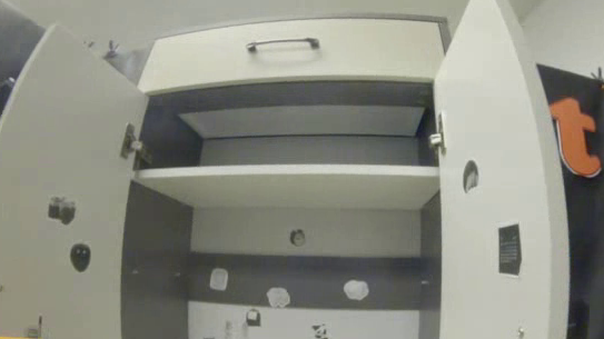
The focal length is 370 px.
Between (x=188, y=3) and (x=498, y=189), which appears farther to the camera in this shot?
(x=188, y=3)

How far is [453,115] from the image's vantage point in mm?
414

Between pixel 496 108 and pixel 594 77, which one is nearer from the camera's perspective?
pixel 496 108

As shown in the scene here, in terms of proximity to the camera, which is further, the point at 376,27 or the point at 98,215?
the point at 376,27

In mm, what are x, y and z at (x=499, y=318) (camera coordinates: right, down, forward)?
(157, 128, 225)

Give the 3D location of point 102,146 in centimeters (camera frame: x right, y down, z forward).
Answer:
(-28.1, -5.1, 45.0)

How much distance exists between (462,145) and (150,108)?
0.499m

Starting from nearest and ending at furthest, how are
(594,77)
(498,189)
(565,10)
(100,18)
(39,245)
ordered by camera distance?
(498,189) → (39,245) → (594,77) → (565,10) → (100,18)

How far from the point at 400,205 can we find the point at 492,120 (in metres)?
0.407

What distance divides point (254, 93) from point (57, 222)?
0.381 metres

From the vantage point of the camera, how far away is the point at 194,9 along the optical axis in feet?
7.385

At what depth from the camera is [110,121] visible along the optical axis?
18.39 inches

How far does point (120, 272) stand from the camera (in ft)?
1.567

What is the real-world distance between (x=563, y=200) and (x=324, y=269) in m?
0.574

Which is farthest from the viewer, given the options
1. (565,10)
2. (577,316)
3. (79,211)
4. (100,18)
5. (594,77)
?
(100,18)

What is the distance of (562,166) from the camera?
0.806m

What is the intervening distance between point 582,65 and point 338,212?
1.667 m

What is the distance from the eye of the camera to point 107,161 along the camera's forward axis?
462 mm

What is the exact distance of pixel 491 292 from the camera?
25.2 centimetres

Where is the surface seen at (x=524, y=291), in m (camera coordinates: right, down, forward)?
(0.151, 0.088, 0.194)

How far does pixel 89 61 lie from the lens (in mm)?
408

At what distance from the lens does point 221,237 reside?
74.1cm

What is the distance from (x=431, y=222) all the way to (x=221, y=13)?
2391 millimetres
